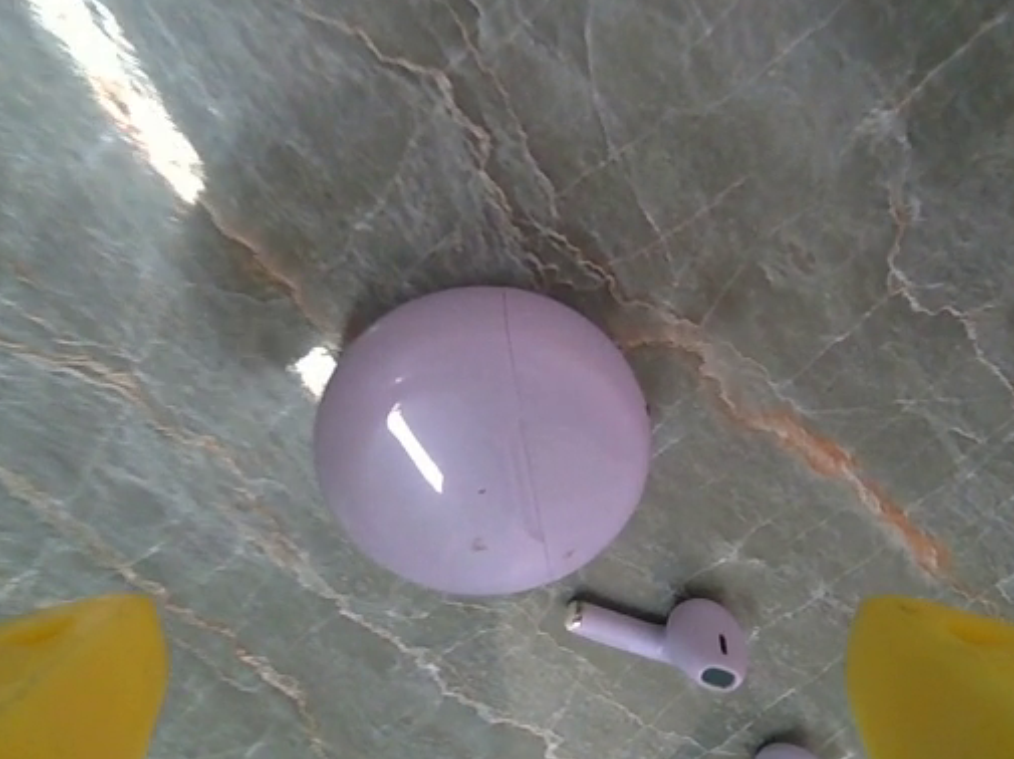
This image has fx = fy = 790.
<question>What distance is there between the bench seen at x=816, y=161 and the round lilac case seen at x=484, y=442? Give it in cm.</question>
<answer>In the real scene, the bench seen at x=816, y=161 and the round lilac case seen at x=484, y=442 are separated by 6.1 cm, point to point.</answer>
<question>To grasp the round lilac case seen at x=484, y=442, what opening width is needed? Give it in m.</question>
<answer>To fit around the round lilac case seen at x=484, y=442, the fingers should spread 0.048 m.</answer>
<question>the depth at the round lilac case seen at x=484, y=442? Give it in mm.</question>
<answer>The camera sees the round lilac case seen at x=484, y=442 at a depth of 105 mm.</answer>
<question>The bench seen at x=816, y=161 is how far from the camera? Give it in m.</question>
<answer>The camera sees the bench seen at x=816, y=161 at a depth of 0.111 m.</answer>
